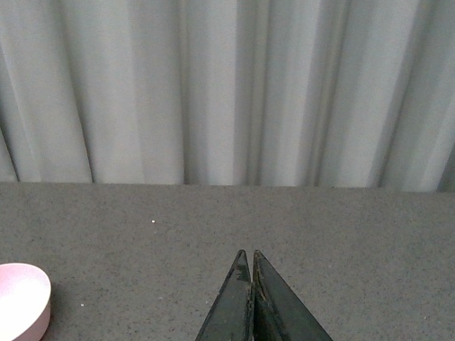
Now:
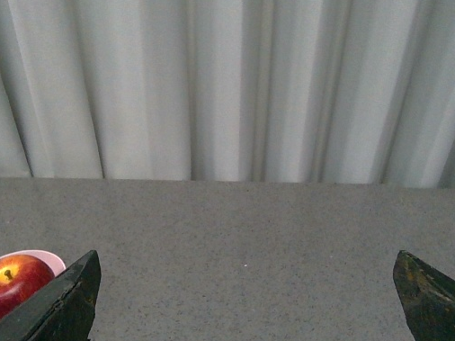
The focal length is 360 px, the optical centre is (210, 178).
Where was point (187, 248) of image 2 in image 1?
[179, 258]
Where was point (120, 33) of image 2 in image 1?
[108, 32]
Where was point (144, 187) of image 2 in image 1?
[135, 192]
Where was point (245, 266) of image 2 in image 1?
hidden
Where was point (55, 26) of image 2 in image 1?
[39, 24]
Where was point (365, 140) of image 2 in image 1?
[363, 143]
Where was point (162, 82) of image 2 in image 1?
[153, 83]
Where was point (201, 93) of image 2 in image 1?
[194, 94]
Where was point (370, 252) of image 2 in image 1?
[370, 261]
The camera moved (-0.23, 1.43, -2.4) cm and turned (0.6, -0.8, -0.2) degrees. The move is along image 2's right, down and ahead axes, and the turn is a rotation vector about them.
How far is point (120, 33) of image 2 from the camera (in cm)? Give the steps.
Match in image 1: (108, 32)
Lens distortion: small
Corrected for the turn = (108, 32) rotated by (-0.6, 0.8, 0.2) degrees = (114, 37)
Shift in x = 114 − 120 = -6 px, too small to triangulate
Estimated depth ≈ 56.9 cm
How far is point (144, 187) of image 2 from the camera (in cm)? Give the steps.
Match in image 1: (135, 192)
Lens distortion: small
Corrected for the turn = (135, 192) rotated by (-0.6, 0.8, 0.2) degrees = (140, 195)
Shift in y = 195 − 187 = 8 px, too small to triangulate
Estimated depth ≈ 69.0 cm
